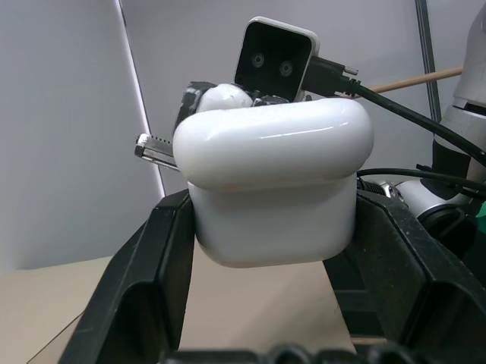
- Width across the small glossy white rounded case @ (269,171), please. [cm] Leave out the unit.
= 4.7
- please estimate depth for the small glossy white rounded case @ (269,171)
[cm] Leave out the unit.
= 7.3
